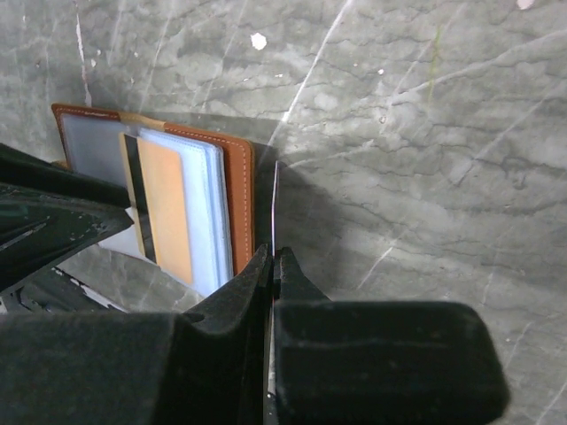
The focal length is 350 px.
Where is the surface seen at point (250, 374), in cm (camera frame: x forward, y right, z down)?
(6.2, -0.7, 2.9)

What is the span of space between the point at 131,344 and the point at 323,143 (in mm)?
135

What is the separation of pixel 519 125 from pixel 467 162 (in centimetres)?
2.1

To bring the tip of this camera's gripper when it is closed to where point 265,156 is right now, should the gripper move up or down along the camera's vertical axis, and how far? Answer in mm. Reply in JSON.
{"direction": "up", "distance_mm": 43}

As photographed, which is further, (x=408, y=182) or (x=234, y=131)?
(x=234, y=131)

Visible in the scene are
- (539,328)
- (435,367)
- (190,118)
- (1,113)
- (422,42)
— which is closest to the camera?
(435,367)

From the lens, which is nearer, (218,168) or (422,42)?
(422,42)

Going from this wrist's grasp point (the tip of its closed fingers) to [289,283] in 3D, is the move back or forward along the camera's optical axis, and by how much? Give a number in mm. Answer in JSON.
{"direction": "back", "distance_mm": 51}

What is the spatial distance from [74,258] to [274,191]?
224mm

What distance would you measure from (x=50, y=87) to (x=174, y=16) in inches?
4.67

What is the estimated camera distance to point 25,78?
23.3 centimetres

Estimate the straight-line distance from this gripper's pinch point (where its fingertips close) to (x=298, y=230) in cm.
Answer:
3.4

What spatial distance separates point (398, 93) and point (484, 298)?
96 millimetres

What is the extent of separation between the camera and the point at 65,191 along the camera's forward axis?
20.2cm

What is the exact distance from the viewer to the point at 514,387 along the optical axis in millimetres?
162

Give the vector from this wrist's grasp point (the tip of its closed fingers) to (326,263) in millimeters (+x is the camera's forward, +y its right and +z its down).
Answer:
(32, 22, 11)

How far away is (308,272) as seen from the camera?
0.19 metres

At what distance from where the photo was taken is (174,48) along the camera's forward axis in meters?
0.17

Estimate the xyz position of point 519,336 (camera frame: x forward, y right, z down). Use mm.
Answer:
(151, 101, 55)

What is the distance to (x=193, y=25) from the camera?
16.2 centimetres

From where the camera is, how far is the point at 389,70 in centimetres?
13.3

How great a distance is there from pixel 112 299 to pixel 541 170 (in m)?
0.32

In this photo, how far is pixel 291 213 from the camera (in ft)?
0.59

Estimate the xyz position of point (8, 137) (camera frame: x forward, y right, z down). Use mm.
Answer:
(272, -222, -57)

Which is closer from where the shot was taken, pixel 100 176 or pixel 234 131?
pixel 234 131

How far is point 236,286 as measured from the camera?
3.86 inches

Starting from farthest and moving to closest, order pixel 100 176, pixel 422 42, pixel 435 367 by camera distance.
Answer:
pixel 100 176 → pixel 422 42 → pixel 435 367
